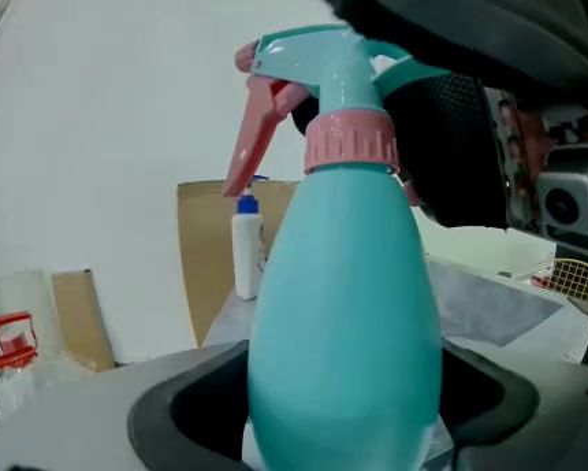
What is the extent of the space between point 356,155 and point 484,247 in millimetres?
1401

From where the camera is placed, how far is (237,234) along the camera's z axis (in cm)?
27.9

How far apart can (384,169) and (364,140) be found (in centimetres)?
1.3

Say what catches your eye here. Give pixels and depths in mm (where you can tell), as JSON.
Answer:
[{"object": "pink trigger", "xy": [253, 137]}, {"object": "teal spray bottle", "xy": [342, 344], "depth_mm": 53}]

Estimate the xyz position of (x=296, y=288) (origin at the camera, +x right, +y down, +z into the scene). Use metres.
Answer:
(0.000, 0.017, 0.065)

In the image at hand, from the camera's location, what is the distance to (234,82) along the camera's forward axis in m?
0.537

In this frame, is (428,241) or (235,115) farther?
(428,241)

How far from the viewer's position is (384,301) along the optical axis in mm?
54

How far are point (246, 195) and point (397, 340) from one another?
0.920 feet

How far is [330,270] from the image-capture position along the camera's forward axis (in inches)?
2.37

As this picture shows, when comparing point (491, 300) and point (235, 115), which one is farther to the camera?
point (235, 115)

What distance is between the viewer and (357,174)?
0.067 metres

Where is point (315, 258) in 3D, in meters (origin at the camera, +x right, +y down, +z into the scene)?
(0.006, 0.007, 0.064)

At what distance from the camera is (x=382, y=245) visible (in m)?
0.059

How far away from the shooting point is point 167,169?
55.6 cm

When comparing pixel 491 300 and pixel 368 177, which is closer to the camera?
pixel 368 177

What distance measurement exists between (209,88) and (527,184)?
72.2cm

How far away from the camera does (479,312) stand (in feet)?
0.984
